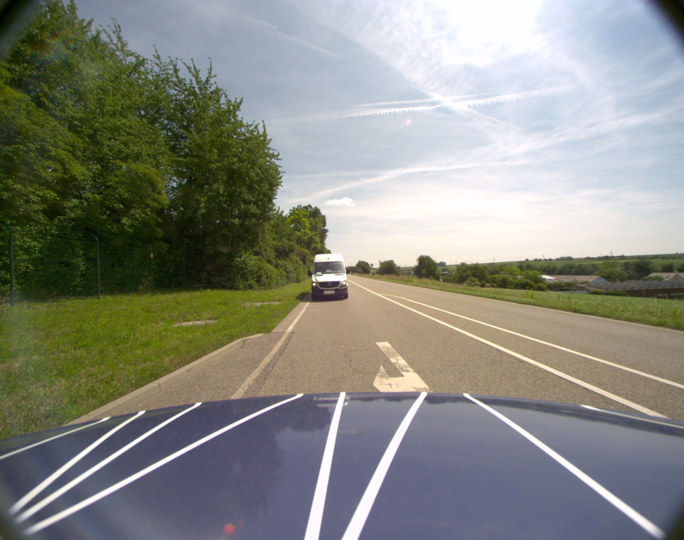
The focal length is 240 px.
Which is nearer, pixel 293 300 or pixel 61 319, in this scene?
pixel 61 319

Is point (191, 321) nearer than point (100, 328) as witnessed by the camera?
No

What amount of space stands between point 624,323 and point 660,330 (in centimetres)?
73

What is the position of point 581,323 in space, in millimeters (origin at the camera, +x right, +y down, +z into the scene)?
(7107, 1508, 7177)

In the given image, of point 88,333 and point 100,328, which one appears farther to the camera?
point 100,328

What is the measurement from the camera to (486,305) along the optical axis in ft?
34.9

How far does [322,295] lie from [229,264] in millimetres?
7616

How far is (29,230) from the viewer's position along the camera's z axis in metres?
8.22

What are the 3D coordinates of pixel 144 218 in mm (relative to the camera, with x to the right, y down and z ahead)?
(-9195, -2509, 11107)

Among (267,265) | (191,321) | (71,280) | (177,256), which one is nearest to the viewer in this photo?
(191,321)

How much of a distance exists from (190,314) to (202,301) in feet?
7.21

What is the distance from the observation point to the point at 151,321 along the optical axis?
806cm

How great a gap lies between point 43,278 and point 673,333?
19.2 m

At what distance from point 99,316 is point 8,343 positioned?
7.35 ft

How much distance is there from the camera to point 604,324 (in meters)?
7.10

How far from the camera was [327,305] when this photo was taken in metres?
11.5

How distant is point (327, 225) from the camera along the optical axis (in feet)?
221

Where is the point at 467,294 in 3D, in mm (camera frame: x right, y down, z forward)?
(7579, 1328, 14695)

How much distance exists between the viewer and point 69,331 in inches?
220

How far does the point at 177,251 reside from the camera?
16041mm

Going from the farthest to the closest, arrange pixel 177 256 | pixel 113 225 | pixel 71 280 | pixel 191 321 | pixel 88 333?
pixel 177 256, pixel 113 225, pixel 71 280, pixel 191 321, pixel 88 333

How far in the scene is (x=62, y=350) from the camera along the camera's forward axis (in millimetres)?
4942

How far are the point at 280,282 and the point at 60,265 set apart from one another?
1361cm
